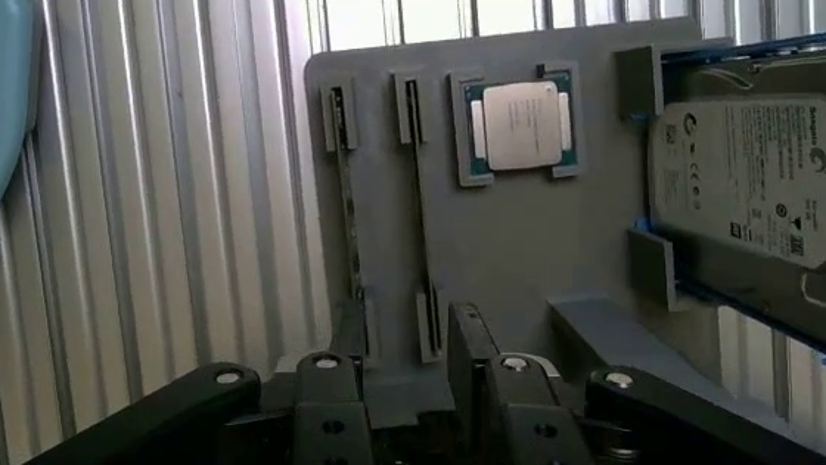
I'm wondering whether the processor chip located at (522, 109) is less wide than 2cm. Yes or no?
no

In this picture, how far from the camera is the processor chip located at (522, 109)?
28.8cm

